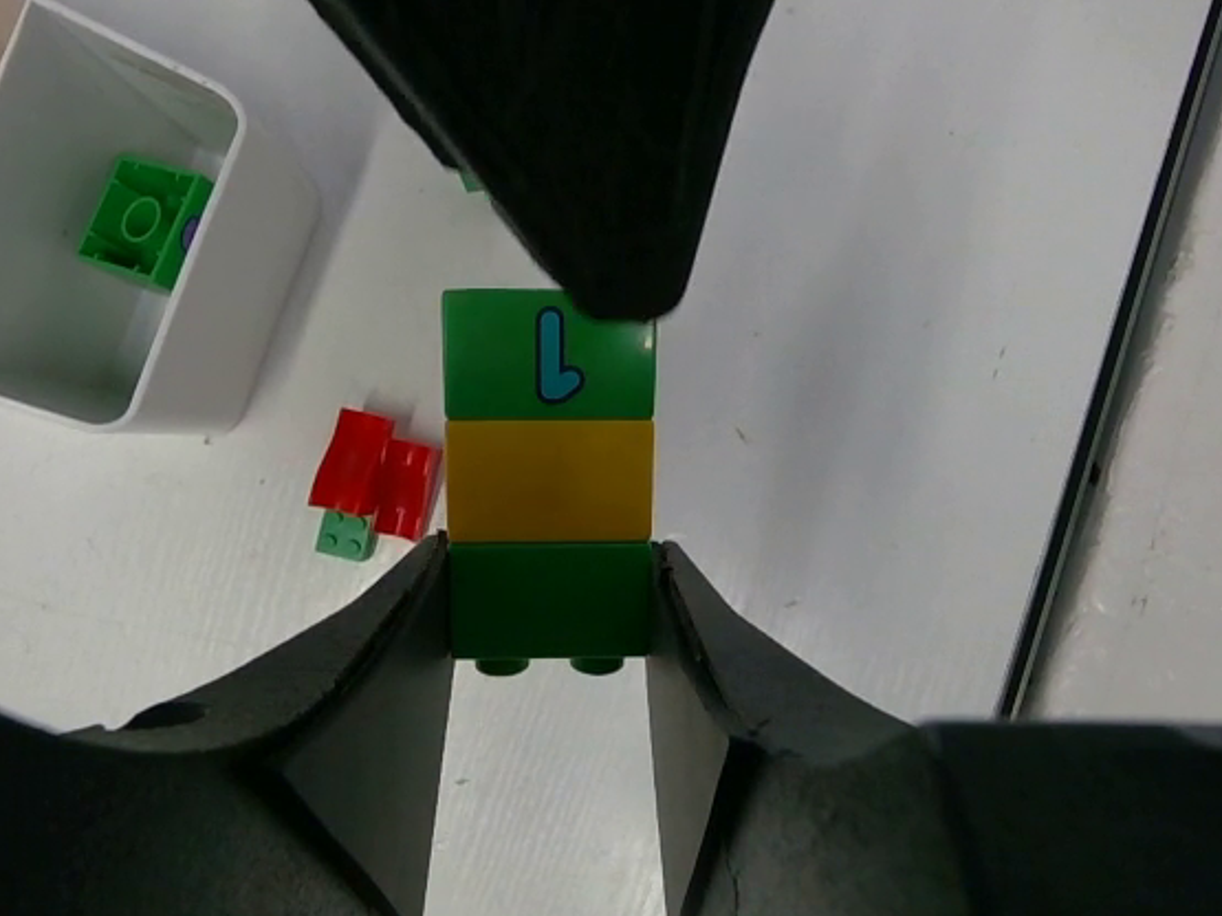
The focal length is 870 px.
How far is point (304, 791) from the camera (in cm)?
6.5
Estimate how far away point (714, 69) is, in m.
0.088
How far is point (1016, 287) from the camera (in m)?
0.291
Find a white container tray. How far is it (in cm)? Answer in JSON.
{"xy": [9, 320], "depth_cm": 23.0}
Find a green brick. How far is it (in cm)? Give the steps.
Pixel: (509, 371)
Edges: (443, 354), (655, 354)
Size in the image = 655 - 443 = 212 px
Physical size ≈ 3.1 cm
Depth = focal length · physical size / size in the image = 870 · 3.1 / 212 = 12.7 cm
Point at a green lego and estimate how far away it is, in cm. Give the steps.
Pixel: (142, 227)
Edges: (123, 276), (166, 165)
Size in the image = √((166 - 123)² + (276 - 165)²) = 119 px
Physical size ≈ 3.3 cm
Depth = focal length · physical size / size in the image = 870 · 3.3 / 119 = 24.1 cm
